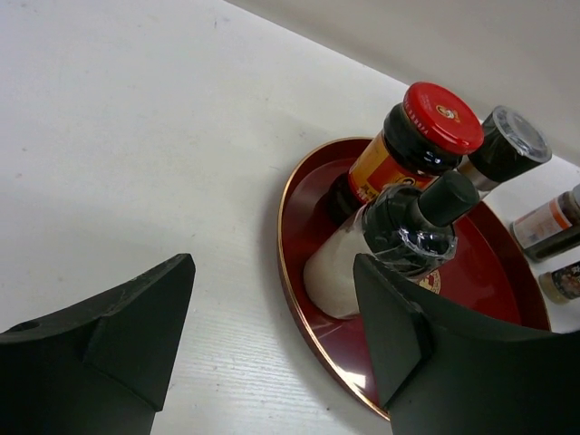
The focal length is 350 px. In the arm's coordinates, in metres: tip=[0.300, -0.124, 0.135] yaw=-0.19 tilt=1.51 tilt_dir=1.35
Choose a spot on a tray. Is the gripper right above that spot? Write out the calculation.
Tray: pixel (488, 278)
Spot straight below the gripper: (203, 343)
Error right in the picture ≈ 0.298 m
Error up in the picture ≈ 0.100 m
Picture right, in the arm's axes = (cos(yaw), sin(yaw)) = (cos(-0.19), sin(-0.19)) = (0.982, -0.189)
Picture up, in the arm's axes = (-sin(yaw), cos(yaw)) = (0.189, 0.982)
Move = error right × picture right + error up × picture up = 0.298 × (0.982, -0.189) + 0.100 × (0.189, 0.982) = (0.312, 0.042) m
Target = tip + move = (0.300, -0.124) + (0.312, 0.042) = (0.612, -0.082) m
Length of the move = √(0.312² + 0.042²) = 0.315 m
Lined up (within 0.02 m)? 0.315 ≥ 0.02, so no
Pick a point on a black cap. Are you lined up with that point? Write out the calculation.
Black cap: pixel (451, 195)
Spot straight below the gripper: (203, 343)
Error right in the picture ≈ 0.092 m
Error up in the picture ≈ 0.047 m
Picture right, in the arm's axes = (cos(yaw), sin(yaw)) = (cos(-0.19), sin(-0.19)) = (0.982, -0.189)
Picture up, in the arm's axes = (-sin(yaw), cos(yaw)) = (0.189, 0.982)
Move = error right × picture right + error up × picture up = 0.092 × (0.982, -0.189) + 0.047 × (0.189, 0.982) = (0.099, 0.029) m
Target = tip + move = (0.300, -0.124) + (0.099, 0.029) = (0.399, -0.095) m
Length of the move = √(0.099² + 0.029²) = 0.103 m
Lined up (within 0.02 m)? 0.103 ≥ 0.02, so no
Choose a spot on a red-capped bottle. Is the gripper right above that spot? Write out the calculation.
Red-capped bottle: pixel (426, 138)
Spot straight below the gripper: (203, 343)
Error right in the picture ≈ 0.106 m
Error up in the picture ≈ 0.112 m
Picture right, in the arm's axes = (cos(yaw), sin(yaw)) = (cos(-0.19), sin(-0.19)) = (0.982, -0.189)
Picture up, in the arm's axes = (-sin(yaw), cos(yaw)) = (0.189, 0.982)
Move = error right × picture right + error up × picture up = 0.106 × (0.982, -0.189) + 0.112 × (0.189, 0.982) = (0.125, 0.090) m
Target = tip + move = (0.300, -0.124) + (0.125, 0.090) = (0.425, -0.034) m
Length of the move = √(0.125² + 0.090²) = 0.154 m
Lined up (within 0.02 m)? 0.154 ≥ 0.02, so no
